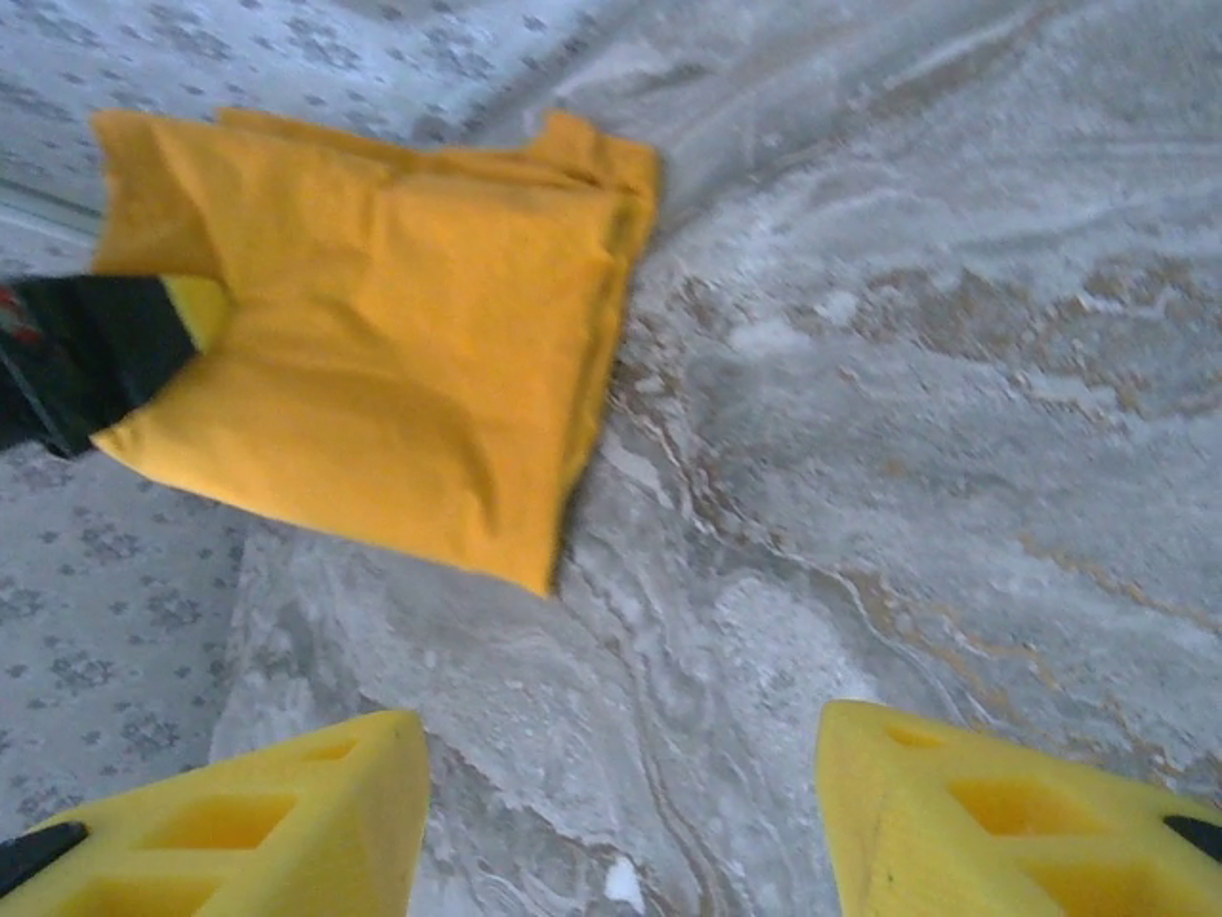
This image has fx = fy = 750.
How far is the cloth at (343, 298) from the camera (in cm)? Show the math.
Physical span ≈ 23.1 cm
Edges: (103, 236), (609, 368)
Span in the image = √((609 - 103)² + (368 - 236)²) = 523 px
Depth = focal length × physical span / span in the image = 750 × 23.1 / 523 = 33.1 cm
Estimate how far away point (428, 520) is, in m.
0.35
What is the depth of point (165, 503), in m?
0.72
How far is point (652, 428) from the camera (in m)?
0.33
